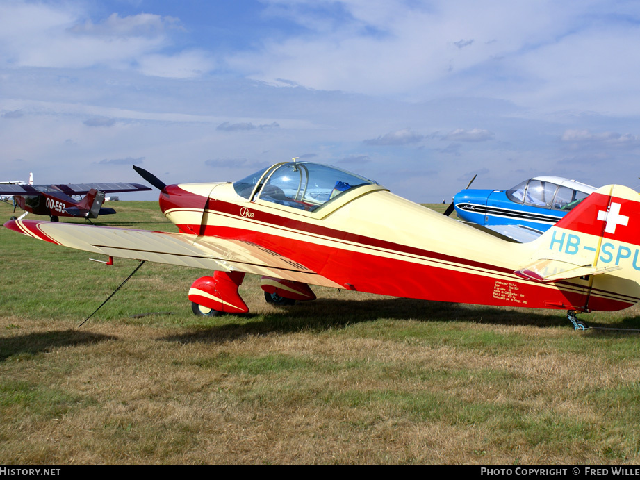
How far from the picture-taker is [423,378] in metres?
4.56

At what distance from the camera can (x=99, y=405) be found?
13.0 feet

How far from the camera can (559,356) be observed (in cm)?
504

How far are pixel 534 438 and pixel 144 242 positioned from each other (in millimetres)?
4755

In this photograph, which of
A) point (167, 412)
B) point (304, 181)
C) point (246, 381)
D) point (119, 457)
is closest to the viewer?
point (119, 457)

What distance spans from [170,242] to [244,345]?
1765mm

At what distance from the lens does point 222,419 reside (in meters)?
3.70

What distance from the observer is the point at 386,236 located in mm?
6160

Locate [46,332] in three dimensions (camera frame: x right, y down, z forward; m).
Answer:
(-3.30, 1.12, 5.98)

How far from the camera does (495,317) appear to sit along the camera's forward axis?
7.07 metres

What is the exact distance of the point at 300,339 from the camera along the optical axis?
5932 millimetres

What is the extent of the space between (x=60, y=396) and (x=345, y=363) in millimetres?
2553

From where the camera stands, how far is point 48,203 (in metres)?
26.8

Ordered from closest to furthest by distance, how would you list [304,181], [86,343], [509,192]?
[86,343] → [304,181] → [509,192]

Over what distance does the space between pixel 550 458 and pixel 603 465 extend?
0.30 meters

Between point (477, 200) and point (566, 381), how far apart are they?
8.96m

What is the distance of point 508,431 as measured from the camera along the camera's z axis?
135 inches

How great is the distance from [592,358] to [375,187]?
3.29 meters

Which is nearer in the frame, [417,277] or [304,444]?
[304,444]

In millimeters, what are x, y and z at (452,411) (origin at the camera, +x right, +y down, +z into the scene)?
(1014, 1317, 3773)

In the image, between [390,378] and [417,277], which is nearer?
[390,378]

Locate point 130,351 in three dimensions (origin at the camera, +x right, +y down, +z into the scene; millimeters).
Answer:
(-2029, 1197, 5295)
